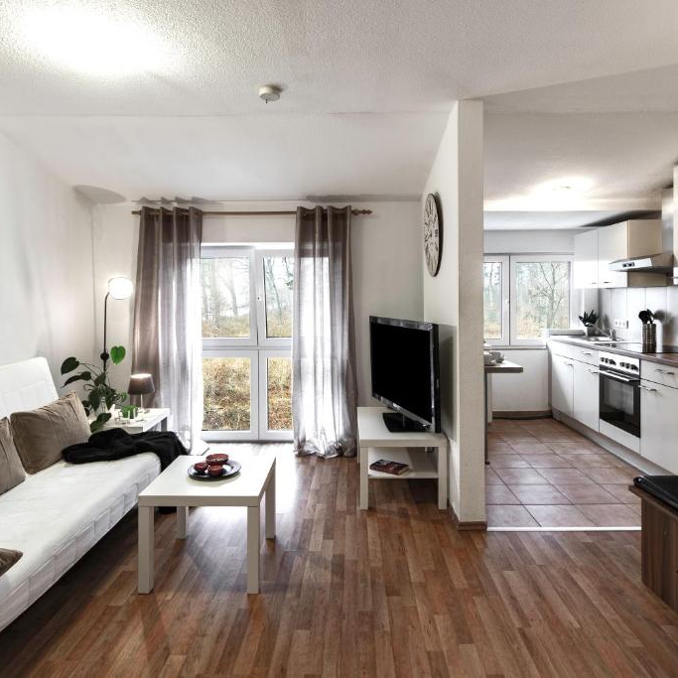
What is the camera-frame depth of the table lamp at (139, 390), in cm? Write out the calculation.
Edges: (141, 372), (141, 408)
Actual size across the view ≈ 27.8 cm
Size in pixels = 408 − 372 = 36 px
Focal length ≈ 500 px
Distance from the camera = focal length × actual size / size in pixels = 500 × 27.8 / 36 = 386.1 cm
